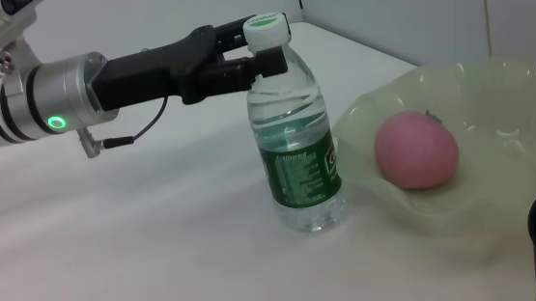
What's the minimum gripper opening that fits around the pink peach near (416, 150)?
6.5 centimetres
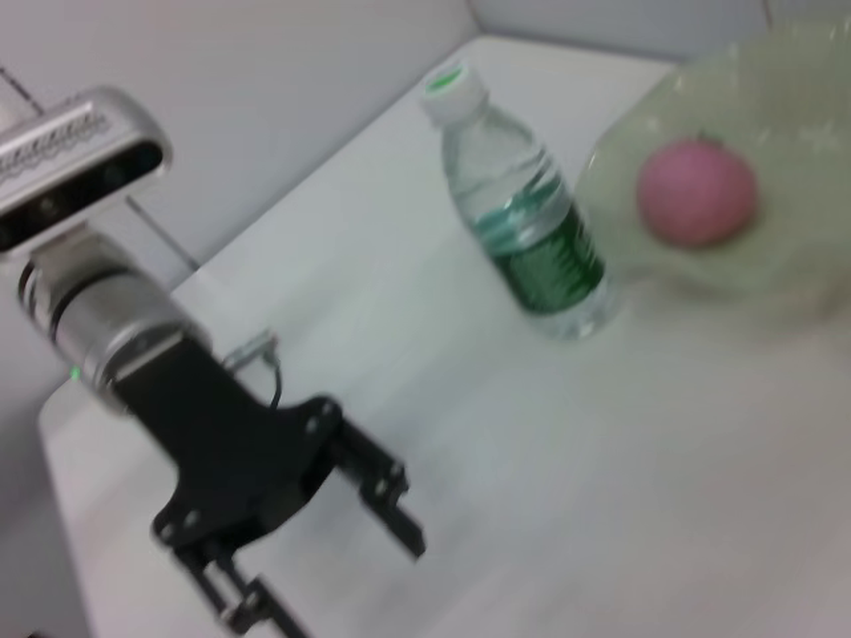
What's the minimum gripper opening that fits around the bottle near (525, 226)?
5.7 centimetres
